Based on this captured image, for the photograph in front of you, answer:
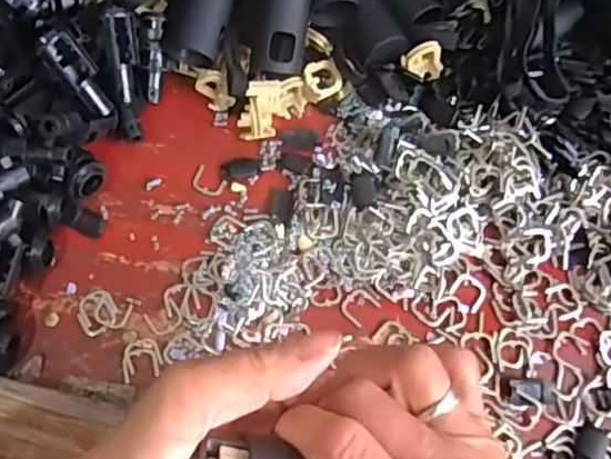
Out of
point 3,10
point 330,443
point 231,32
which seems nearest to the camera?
point 330,443

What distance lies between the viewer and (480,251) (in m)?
0.385

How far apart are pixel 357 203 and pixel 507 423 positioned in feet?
0.464

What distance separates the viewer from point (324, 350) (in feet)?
0.681

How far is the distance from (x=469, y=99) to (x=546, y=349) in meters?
0.150

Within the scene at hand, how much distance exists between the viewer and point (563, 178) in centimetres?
39.2

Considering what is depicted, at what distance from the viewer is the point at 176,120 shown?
40.0 cm

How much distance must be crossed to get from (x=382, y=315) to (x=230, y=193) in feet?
0.370

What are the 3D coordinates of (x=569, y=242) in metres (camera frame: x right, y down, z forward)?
(0.150, 0.007, 0.388)

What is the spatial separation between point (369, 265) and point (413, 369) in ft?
0.515

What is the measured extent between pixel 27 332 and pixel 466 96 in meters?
0.289

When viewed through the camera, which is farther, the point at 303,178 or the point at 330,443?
the point at 303,178

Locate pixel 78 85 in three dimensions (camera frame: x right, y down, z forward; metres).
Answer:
(-0.126, -0.080, 0.349)

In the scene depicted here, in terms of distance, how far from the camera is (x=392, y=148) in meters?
0.389

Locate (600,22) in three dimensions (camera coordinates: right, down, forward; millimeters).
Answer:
(183, -129, 422)

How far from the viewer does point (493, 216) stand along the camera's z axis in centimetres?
38.8

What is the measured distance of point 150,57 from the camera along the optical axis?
383 mm

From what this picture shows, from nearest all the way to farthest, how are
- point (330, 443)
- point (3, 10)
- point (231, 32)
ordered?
point (330, 443), point (3, 10), point (231, 32)

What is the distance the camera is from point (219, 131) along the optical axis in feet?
1.310

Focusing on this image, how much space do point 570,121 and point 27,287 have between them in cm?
33.3

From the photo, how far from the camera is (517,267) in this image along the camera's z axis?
15.12 inches

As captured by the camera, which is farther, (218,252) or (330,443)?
(218,252)
